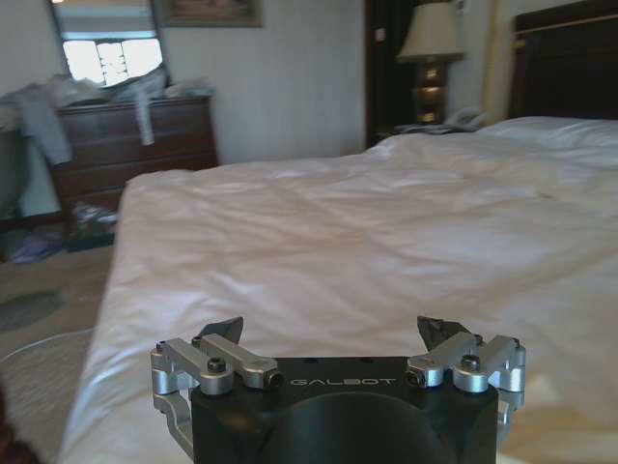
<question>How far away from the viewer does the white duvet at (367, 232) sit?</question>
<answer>82.5cm</answer>
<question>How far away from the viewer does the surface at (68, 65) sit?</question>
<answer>275.8cm</answer>
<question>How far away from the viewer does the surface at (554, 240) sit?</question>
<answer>73.5cm</answer>
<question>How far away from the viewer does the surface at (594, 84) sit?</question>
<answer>179.4cm</answer>
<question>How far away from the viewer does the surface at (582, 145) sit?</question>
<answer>151.3cm</answer>
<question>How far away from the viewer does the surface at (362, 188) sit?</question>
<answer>119.2cm</answer>
